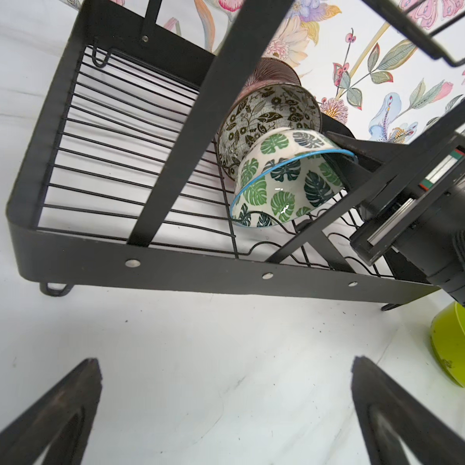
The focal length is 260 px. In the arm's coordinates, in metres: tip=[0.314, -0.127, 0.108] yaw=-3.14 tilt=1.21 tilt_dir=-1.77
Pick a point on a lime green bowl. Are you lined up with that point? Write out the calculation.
Lime green bowl: pixel (454, 354)
Spot straight below the gripper: (148, 413)
Error right in the image ≈ 0.348 m
Error up in the image ≈ 0.066 m
Image right, in the arm's axes = (cos(yaw), sin(yaw)) = (cos(-3.14), sin(-3.14)) = (-1.000, -0.002)
Image up, in the arm's axes = (-sin(yaw), cos(yaw)) = (0.002, -1.000)
Move = error right * image right + error up * image up = 0.348 * (-1.000, -0.002) + 0.066 * (0.002, -1.000) = (-0.348, -0.067) m
New position = tip + move = (0.314, -0.127) + (-0.348, -0.067) = (-0.034, -0.194) m
Distance to move = sqrt((-0.348)^2 + (-0.067)^2) = 0.354 m
Lined up (within 0.02 m)? 0.354 >= 0.02, so no
